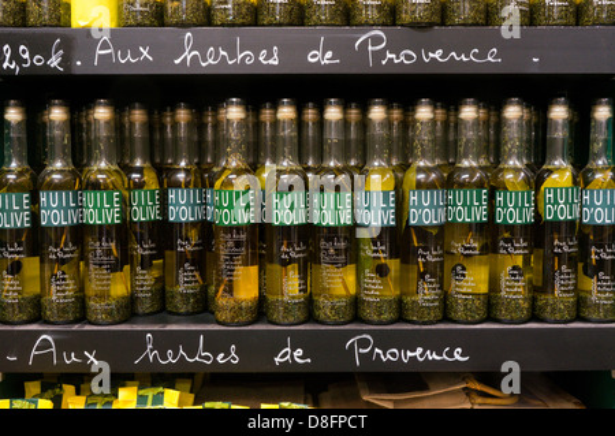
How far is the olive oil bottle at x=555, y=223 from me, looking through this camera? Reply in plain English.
The depth of the olive oil bottle at x=555, y=223 is 1.038 meters.
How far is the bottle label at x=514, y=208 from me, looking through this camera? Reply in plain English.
The depth of the bottle label at x=514, y=208 is 1.032 meters.
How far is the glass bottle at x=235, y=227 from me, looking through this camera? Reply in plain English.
The depth of the glass bottle at x=235, y=227 is 1.027 meters.
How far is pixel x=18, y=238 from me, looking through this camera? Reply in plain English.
The depth of pixel x=18, y=238 is 1.047 meters.
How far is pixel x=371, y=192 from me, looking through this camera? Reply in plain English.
The depth of pixel x=371, y=192 is 1.033 meters.
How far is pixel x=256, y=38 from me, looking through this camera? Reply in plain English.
The depth of pixel x=256, y=38 is 0.999 meters.
